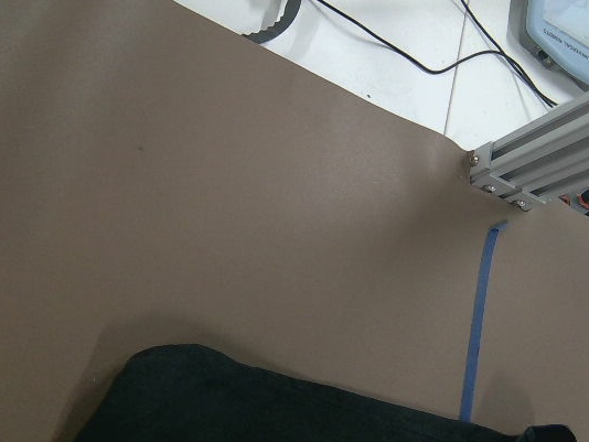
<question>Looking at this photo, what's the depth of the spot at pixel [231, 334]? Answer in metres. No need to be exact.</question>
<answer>The distance from the camera to the spot at pixel [231, 334] is 0.32 metres.</answer>
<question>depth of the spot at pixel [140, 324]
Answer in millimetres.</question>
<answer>The spot at pixel [140, 324] has a depth from the camera of 303 millimetres.</answer>
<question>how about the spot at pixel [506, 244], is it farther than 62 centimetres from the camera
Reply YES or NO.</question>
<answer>NO</answer>
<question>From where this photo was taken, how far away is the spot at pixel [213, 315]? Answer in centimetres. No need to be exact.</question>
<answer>The spot at pixel [213, 315] has a depth from the camera of 32 centimetres.</answer>
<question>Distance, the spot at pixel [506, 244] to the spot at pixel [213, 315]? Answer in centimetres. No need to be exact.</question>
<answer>The distance separating the spot at pixel [506, 244] and the spot at pixel [213, 315] is roughly 26 centimetres.</answer>
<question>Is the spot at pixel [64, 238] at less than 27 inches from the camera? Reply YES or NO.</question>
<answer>YES</answer>
